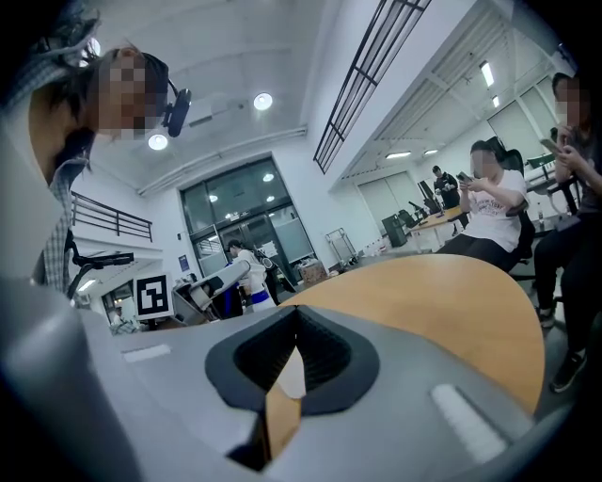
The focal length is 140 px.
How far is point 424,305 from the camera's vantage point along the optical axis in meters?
0.22

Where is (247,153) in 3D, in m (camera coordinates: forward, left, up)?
(3.490, 1.483, 2.327)

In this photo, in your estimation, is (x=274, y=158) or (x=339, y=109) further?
(x=274, y=158)

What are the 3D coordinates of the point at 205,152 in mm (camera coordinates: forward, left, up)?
(3026, 2536, 2244)

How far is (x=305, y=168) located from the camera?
3.68m

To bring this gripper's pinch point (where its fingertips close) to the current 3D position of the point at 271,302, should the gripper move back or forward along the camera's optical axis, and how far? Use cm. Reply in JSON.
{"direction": "forward", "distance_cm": 12.2}

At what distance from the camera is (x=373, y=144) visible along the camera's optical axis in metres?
2.34

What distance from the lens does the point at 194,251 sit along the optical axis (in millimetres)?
3165

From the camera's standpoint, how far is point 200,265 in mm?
3167

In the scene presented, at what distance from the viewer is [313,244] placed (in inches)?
134.77

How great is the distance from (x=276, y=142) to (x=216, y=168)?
6.033ft

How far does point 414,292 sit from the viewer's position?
0.29 metres

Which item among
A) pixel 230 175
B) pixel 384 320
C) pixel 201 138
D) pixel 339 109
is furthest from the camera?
pixel 230 175

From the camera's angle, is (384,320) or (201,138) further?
(201,138)

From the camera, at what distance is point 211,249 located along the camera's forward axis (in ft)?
10.73

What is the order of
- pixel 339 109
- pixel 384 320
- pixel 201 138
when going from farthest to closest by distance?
1. pixel 201 138
2. pixel 339 109
3. pixel 384 320

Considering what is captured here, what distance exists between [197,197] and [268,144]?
252.5 cm

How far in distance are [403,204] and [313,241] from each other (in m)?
3.06

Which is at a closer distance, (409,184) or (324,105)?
(324,105)

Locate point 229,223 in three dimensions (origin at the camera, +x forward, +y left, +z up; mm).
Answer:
(3421, 1856, 361)

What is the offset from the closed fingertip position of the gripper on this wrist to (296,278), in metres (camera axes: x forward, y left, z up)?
(3.290, 0.103, -0.938)

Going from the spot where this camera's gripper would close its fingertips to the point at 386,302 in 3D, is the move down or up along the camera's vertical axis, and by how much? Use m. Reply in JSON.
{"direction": "down", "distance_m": 0.115}

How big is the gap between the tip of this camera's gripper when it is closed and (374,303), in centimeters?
33.7

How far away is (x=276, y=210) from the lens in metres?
3.66

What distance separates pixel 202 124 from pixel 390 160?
187.81 inches

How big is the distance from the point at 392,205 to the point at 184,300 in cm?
472.5

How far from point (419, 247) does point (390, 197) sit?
2.13 meters
